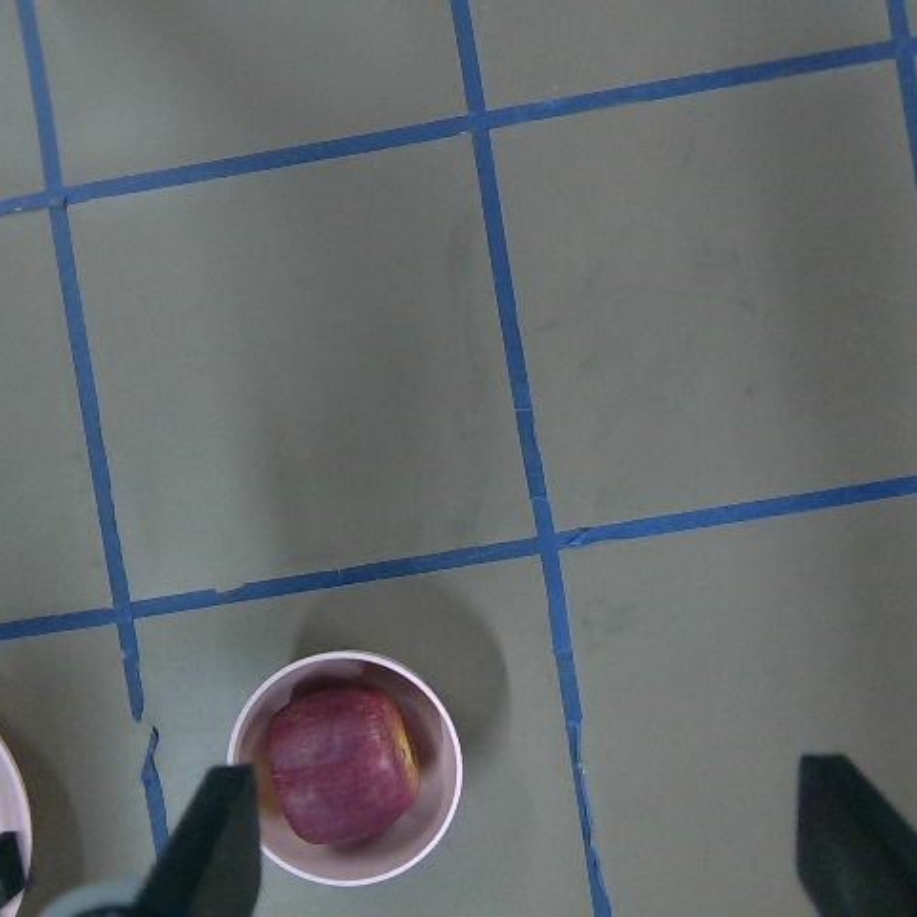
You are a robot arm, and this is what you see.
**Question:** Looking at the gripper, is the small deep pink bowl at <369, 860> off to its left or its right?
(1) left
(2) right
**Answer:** (1) left

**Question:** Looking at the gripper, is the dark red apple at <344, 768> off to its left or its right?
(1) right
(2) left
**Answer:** (2) left

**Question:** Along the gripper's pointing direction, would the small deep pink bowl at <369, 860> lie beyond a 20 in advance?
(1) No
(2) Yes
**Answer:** (1) No

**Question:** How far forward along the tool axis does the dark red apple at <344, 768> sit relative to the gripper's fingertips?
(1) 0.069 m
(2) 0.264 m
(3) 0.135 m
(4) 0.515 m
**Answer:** (2) 0.264 m

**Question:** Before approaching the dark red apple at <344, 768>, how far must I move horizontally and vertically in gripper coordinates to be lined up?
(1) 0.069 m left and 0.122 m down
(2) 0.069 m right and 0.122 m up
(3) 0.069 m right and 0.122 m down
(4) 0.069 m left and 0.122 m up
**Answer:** (1) 0.069 m left and 0.122 m down

